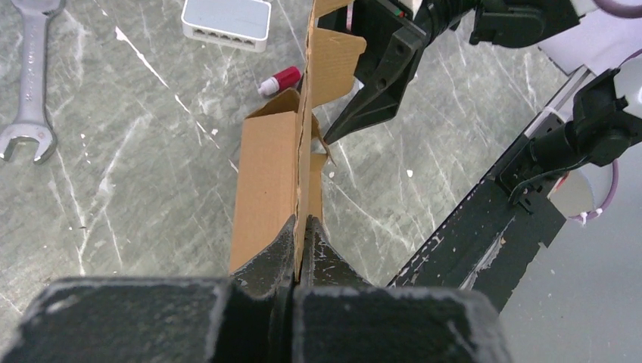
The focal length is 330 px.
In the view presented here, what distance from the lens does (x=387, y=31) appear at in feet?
0.865

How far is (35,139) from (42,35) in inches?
5.04

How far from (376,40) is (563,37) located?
0.568 m

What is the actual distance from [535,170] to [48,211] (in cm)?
58.2

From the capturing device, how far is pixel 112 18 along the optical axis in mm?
385

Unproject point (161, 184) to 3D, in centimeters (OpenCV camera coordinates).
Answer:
(-16.1, 0.1, 33.1)

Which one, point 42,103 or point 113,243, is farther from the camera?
point 42,103

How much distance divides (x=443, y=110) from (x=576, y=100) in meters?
0.162

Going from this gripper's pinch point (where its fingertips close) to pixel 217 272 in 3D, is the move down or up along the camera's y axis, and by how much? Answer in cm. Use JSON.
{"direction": "down", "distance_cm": 6.9}

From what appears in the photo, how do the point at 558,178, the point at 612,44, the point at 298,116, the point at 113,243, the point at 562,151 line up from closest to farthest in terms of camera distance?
1. the point at 298,116
2. the point at 113,243
3. the point at 562,151
4. the point at 558,178
5. the point at 612,44

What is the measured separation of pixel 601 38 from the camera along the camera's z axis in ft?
1.930

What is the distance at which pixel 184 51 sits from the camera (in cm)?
39.5

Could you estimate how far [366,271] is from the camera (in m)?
0.357

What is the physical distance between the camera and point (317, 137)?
38.3 cm

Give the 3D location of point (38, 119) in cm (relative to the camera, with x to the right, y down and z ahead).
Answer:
(-27.4, -6.2, 31.5)

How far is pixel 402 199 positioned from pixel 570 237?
0.853ft

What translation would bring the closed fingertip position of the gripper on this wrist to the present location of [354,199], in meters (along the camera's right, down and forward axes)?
(0.047, 0.001, 0.236)

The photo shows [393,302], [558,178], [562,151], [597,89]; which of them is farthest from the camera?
[558,178]

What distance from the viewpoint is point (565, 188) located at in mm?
486

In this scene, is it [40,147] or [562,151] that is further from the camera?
[562,151]

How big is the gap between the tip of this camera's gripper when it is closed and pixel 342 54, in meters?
0.134

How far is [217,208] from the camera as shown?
337mm

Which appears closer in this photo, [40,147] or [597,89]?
[40,147]

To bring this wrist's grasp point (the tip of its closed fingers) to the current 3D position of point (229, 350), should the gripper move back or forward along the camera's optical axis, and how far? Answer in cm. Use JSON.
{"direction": "back", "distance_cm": 11.2}

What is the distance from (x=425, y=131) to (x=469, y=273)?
19.3cm

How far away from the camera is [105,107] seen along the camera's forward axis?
0.343 metres

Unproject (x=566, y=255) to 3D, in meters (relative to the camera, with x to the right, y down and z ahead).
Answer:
(0.334, 0.098, 0.437)
